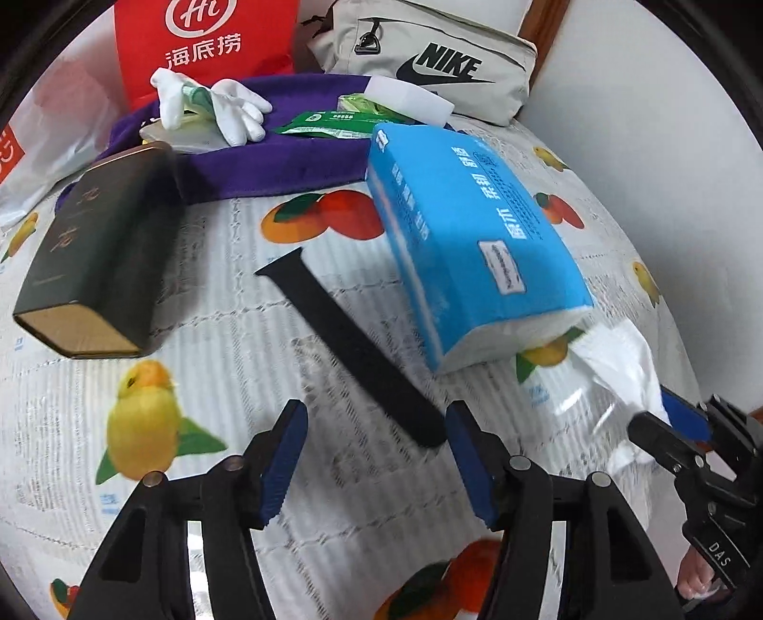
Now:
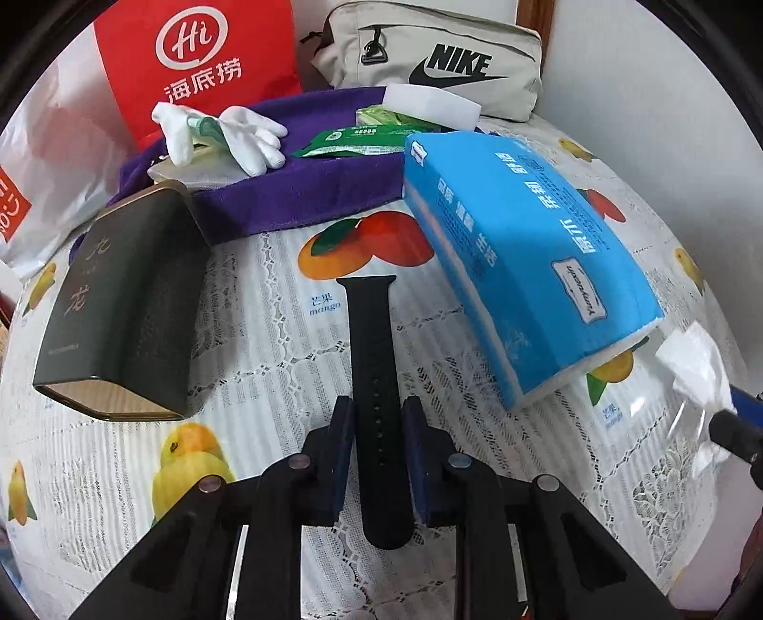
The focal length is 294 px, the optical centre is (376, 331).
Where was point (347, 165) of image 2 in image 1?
[318, 145]
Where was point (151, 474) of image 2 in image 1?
[108, 408]
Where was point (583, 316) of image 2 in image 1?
[501, 288]
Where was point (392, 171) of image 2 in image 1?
[358, 154]
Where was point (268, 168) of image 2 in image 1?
[248, 140]
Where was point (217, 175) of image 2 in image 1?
[201, 141]
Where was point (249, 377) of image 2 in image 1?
[205, 322]
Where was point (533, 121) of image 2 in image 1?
[513, 127]
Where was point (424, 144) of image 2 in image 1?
[387, 133]
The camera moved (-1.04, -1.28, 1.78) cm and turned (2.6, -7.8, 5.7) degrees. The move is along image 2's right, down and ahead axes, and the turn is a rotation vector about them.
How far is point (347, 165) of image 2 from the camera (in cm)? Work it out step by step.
Match in image 1: (318, 145)
Lens distortion: too large to triangulate
Depth ≈ 15.9 cm
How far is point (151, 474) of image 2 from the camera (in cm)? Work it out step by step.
Match in image 1: (108, 408)
Lens distortion: too large to triangulate
Depth ≈ 10.4 cm
